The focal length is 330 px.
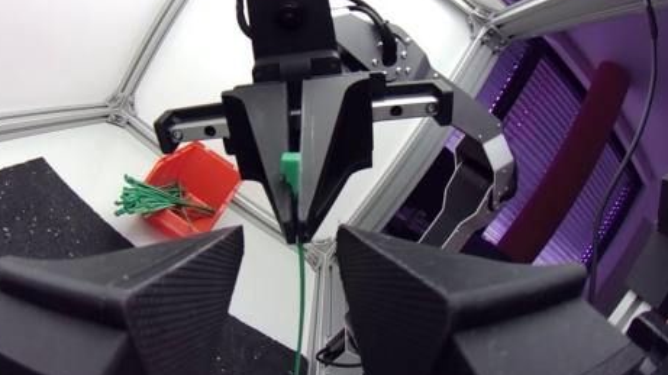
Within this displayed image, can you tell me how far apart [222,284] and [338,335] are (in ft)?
1.555

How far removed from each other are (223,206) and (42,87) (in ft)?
1.502

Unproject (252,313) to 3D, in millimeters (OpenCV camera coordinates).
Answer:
(-134, 224, 534)

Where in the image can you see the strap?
(302, 327)

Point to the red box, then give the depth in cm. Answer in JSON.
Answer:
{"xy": [189, 180], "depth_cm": 70.3}

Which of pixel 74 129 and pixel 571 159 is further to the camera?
pixel 571 159

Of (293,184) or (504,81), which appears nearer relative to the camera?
(293,184)

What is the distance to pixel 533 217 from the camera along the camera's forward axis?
1987 mm

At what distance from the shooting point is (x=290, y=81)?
160mm

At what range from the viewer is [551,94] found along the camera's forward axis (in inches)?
92.73

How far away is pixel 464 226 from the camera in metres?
0.354

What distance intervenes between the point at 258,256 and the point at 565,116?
295.4 centimetres

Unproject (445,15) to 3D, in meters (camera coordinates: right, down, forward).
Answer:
(0.296, -0.419, 0.713)

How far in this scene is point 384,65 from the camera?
0.250m

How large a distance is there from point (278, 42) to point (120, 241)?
44.1 cm

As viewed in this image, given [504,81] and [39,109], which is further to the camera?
[504,81]

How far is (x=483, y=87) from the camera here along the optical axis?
2.445 metres

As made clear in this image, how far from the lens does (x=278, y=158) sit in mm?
111

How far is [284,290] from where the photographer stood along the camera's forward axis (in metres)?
0.660
